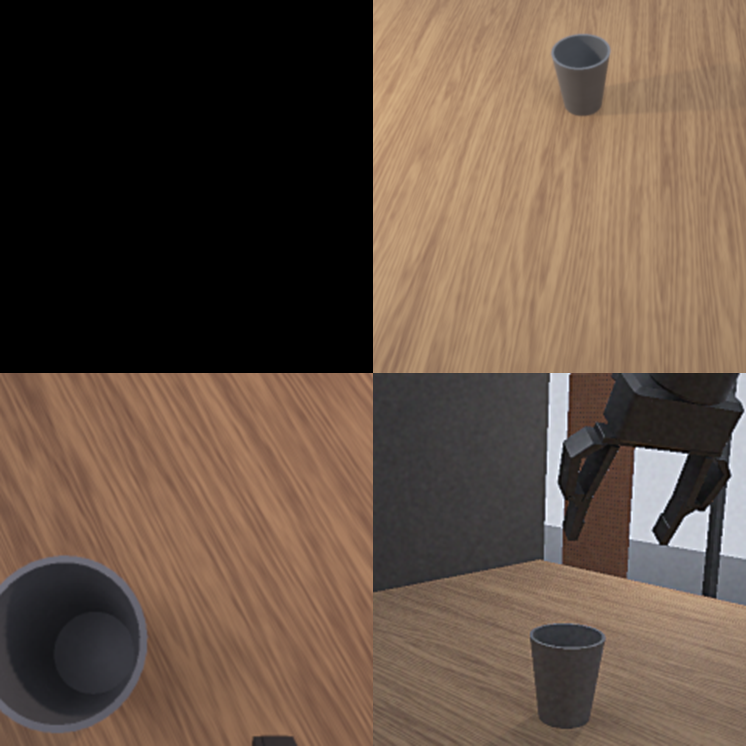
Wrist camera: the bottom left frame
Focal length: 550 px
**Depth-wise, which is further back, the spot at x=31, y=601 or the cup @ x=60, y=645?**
The farther one is the cup @ x=60, y=645.

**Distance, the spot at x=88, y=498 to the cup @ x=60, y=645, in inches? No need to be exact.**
~3 inches

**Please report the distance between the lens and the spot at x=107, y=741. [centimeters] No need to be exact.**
Roughly 30 centimeters from the viewpoint.

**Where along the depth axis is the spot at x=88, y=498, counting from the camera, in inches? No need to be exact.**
Depth: 13 inches.

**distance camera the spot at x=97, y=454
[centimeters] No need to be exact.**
Looks like 33 centimeters.

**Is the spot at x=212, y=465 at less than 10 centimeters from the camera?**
nope

